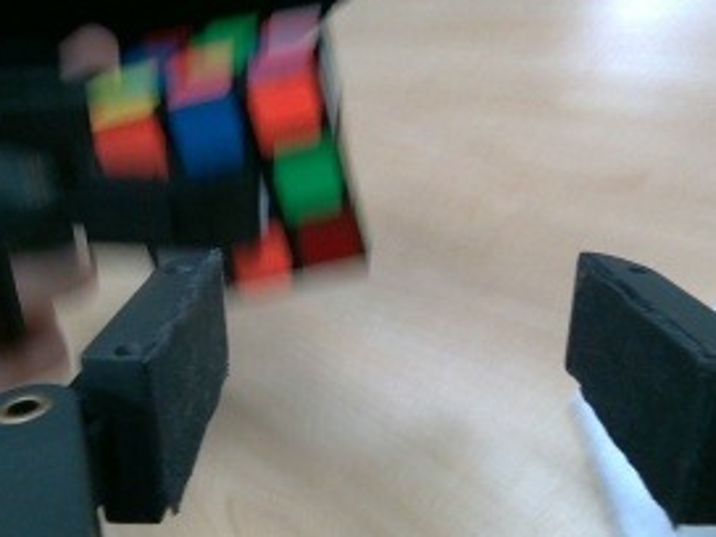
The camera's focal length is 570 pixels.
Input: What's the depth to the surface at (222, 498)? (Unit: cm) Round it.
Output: About 22 centimeters
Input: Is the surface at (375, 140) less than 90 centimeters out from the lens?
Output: Yes
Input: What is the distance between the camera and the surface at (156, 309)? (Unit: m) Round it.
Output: About 0.08 meters
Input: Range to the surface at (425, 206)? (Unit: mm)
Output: About 306 millimeters
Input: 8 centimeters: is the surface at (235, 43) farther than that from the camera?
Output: Yes
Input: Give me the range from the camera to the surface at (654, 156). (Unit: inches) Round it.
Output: About 11 inches
